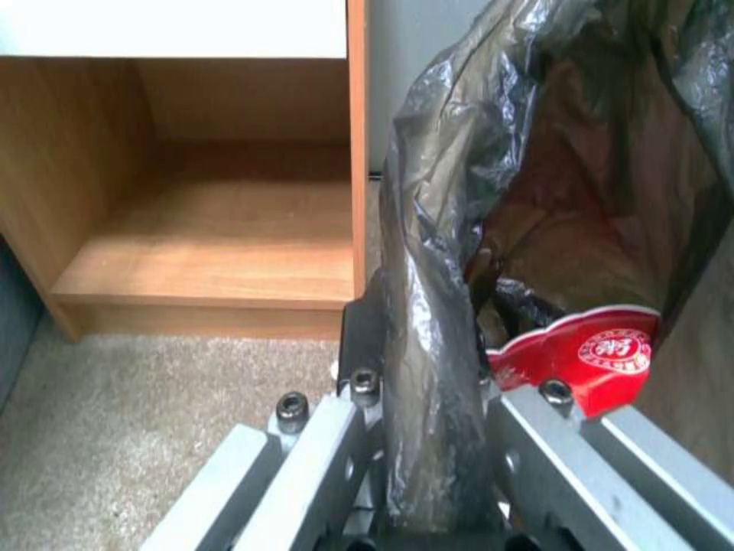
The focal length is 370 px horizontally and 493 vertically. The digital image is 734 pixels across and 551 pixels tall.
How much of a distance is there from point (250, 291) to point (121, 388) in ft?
0.585

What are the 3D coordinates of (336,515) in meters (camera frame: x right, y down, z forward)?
(-0.007, 0.040, 0.085)

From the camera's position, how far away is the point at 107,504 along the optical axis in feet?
1.234

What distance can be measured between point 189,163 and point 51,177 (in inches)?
7.74

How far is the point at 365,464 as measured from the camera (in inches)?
3.92

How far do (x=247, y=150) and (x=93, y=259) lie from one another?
265mm

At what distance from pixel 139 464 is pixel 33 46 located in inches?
11.89

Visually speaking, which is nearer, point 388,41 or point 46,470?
point 46,470

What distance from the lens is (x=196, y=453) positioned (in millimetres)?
409

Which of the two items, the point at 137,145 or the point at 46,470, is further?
the point at 137,145

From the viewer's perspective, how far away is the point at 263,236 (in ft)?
1.701

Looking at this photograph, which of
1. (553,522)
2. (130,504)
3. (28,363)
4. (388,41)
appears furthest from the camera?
(388,41)

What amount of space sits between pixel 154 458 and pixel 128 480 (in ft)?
0.088

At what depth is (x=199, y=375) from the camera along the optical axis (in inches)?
18.36

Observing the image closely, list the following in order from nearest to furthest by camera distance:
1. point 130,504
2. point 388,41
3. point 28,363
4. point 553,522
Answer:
point 553,522 → point 130,504 → point 28,363 → point 388,41

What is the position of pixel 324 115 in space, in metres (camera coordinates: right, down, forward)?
(-0.075, -0.211, 0.653)

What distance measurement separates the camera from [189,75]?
61.7cm

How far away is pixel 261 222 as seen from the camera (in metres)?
0.537

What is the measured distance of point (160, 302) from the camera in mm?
458

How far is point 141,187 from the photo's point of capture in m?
0.582

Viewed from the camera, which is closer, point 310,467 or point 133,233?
point 310,467

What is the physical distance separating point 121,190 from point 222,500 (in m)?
0.620

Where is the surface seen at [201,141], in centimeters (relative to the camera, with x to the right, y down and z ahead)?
(-29.4, -18.2, 66.9)
